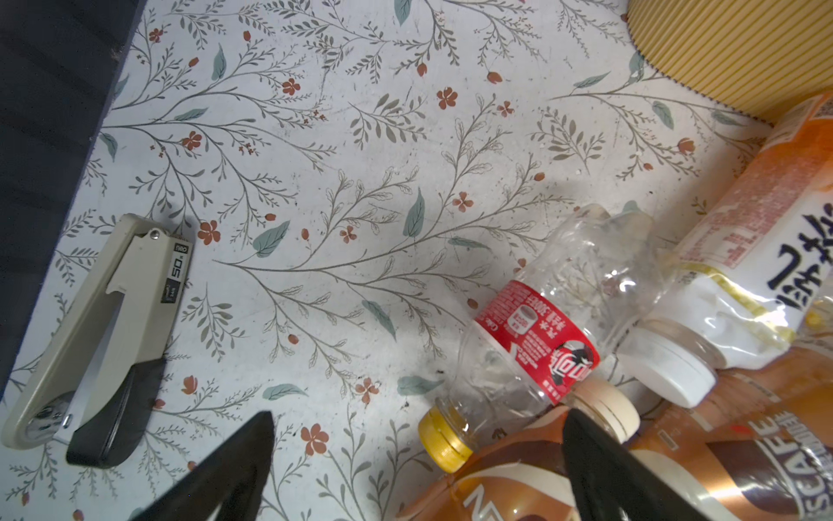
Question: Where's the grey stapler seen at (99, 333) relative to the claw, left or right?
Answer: left

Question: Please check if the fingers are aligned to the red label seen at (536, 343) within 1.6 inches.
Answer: No.

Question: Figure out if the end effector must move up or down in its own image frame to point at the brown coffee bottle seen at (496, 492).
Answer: down

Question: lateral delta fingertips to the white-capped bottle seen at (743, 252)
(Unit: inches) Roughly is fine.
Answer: 7 right

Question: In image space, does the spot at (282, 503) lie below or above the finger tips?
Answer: Below.

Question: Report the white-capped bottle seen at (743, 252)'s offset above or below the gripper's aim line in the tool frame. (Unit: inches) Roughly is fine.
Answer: 1 up

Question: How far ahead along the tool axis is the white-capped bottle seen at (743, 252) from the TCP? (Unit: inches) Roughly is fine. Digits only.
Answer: 3

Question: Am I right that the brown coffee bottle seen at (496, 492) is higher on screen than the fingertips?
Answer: No.

